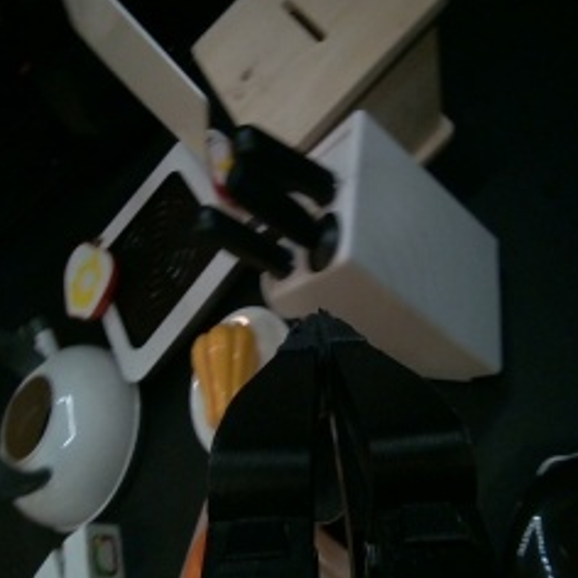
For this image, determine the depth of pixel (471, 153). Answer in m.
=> 0.304
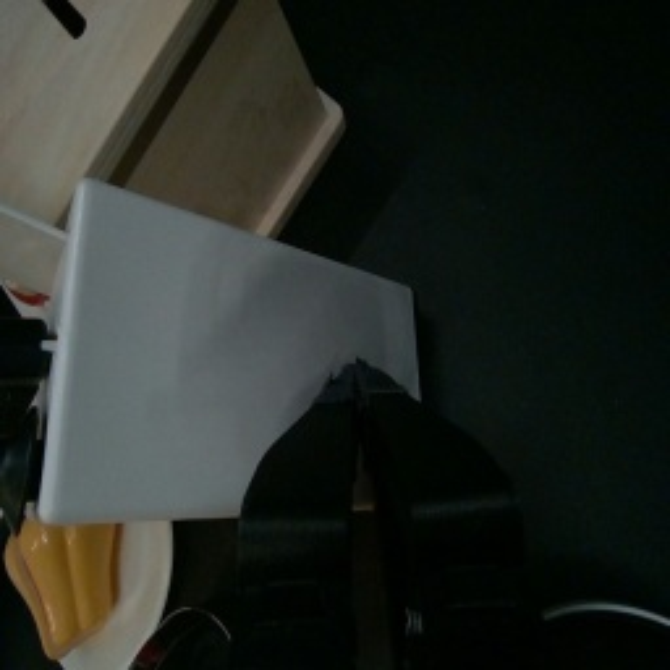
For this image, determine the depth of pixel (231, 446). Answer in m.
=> 0.115
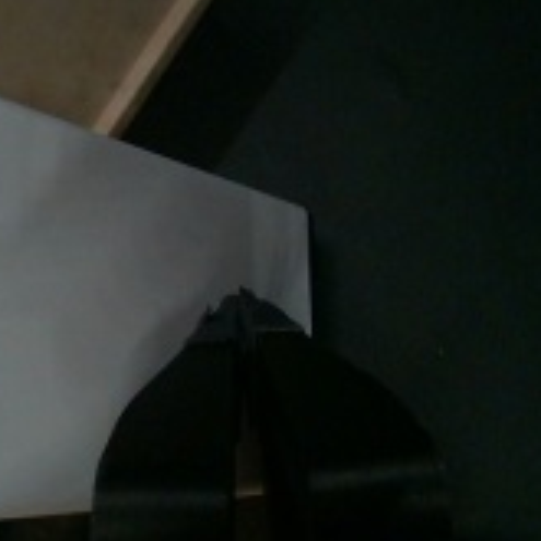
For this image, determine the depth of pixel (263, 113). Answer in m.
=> 0.206
